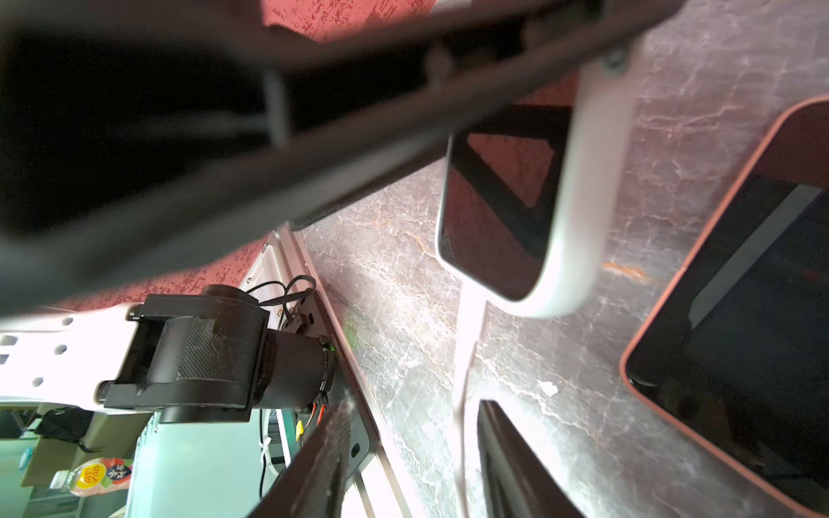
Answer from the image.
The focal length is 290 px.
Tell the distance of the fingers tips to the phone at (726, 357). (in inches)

about 5.5 in

